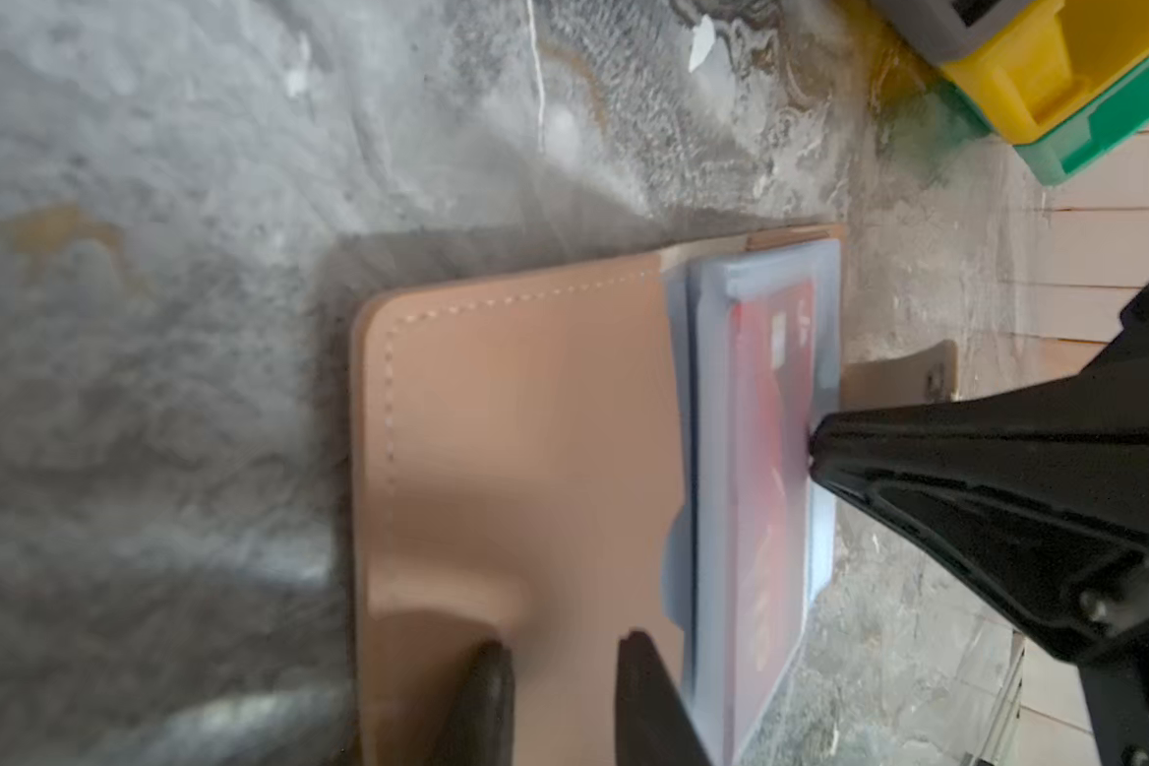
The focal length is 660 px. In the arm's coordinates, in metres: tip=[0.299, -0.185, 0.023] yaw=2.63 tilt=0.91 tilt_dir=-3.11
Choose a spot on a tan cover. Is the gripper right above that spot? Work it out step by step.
Tan cover: at (525, 422)
Where the gripper would land: (491, 644)
Gap right in the image ≈ 0.002 m
Gap up in the image ≈ 0.033 m
Image right, in the arm's axes = (cos(yaw), sin(yaw)) = (cos(2.63), sin(2.63)) = (-0.872, 0.490)
Image up, in the arm's axes = (-sin(yaw), cos(yaw)) = (-0.490, -0.872)
Move = gap right * image right + gap up * image up = 0.002 * (-0.872, 0.490) + 0.033 * (-0.490, -0.872) = (-0.018, -0.028) m
Goal = tip + move = (0.299, -0.185) + (-0.018, -0.028) = (0.281, -0.213) m
Length of the move = sqrt((-0.018)^2 + (-0.028)^2) = 0.033 m
Lined up (within 0.02 m)? 0.033 >= 0.02, so no
